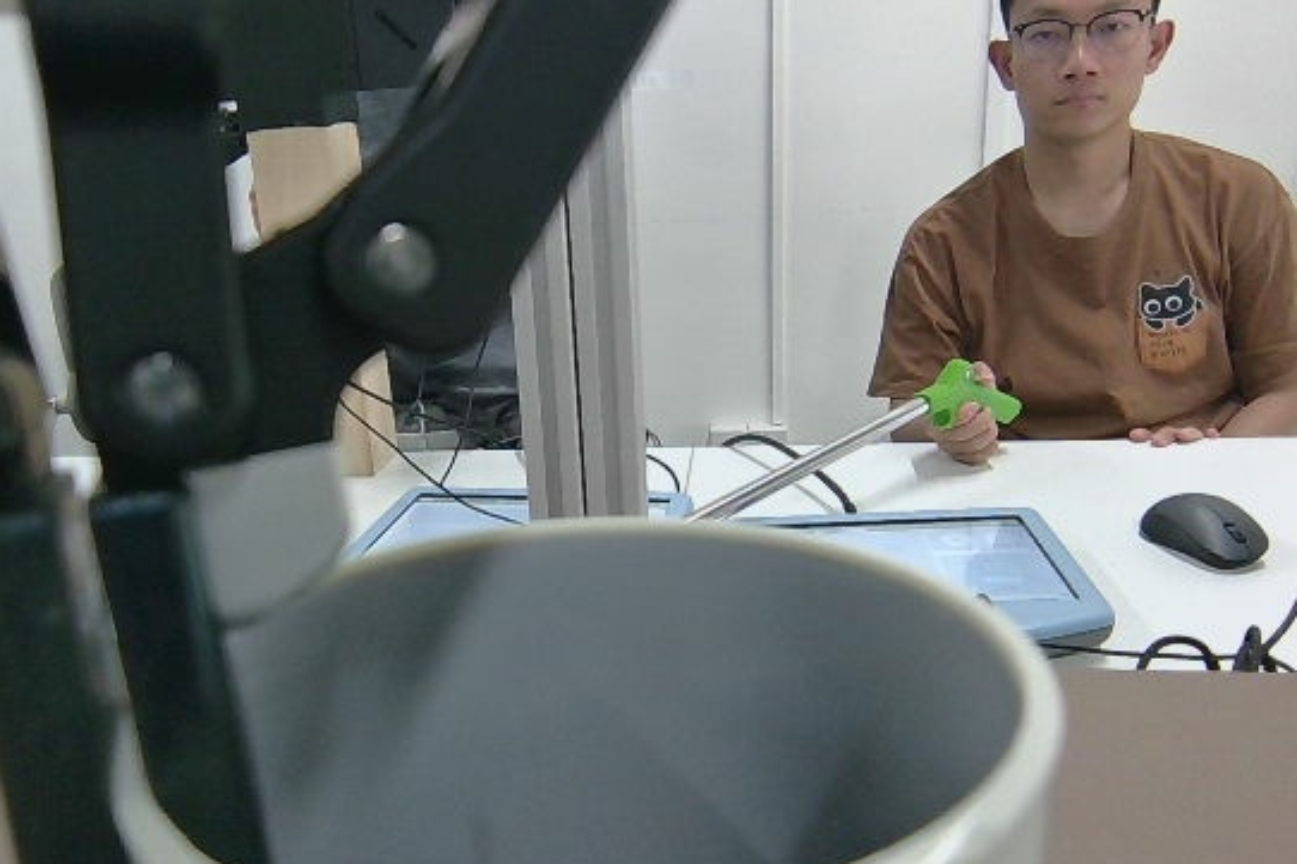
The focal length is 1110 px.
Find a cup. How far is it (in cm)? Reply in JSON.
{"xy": [635, 791], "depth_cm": 14.1}
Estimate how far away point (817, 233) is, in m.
2.375
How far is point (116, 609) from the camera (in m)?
0.092
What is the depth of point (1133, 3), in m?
1.254
